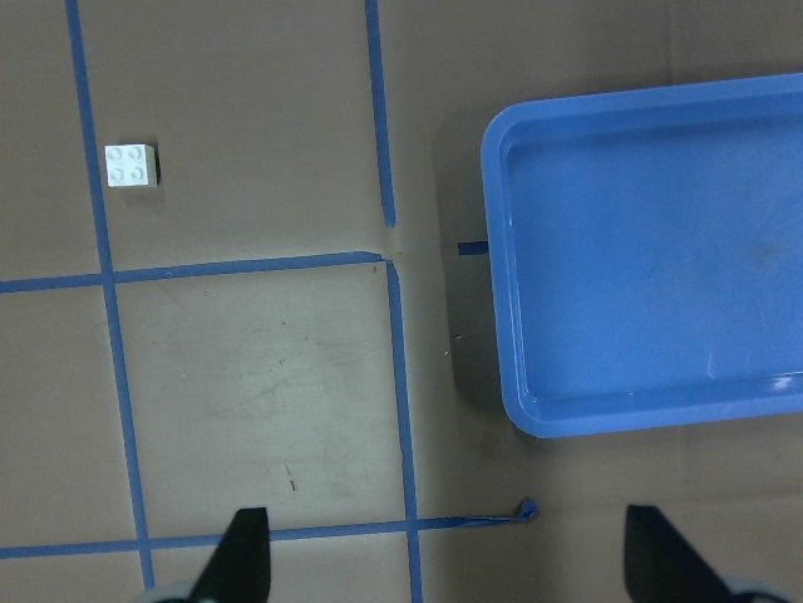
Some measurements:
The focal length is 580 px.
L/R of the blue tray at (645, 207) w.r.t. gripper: Right.
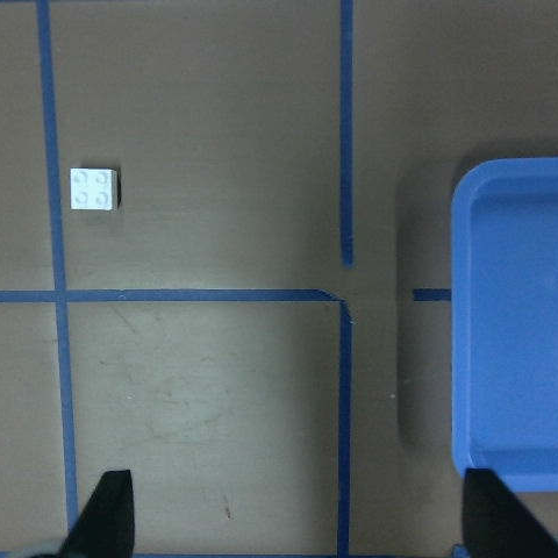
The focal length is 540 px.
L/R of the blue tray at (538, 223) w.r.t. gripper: Right.
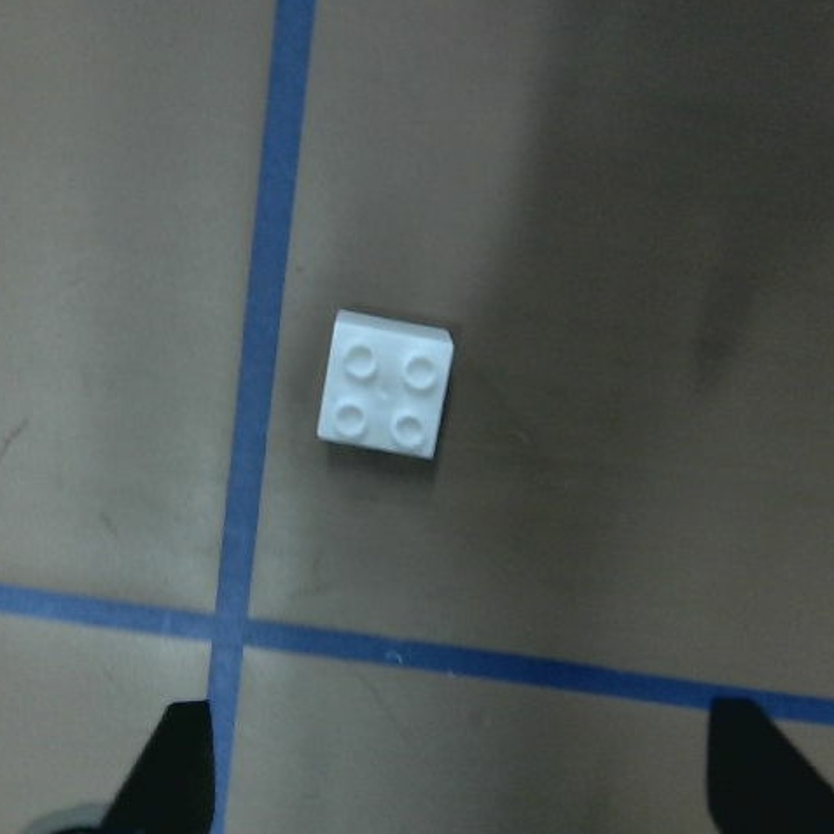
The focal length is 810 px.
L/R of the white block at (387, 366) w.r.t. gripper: Left.
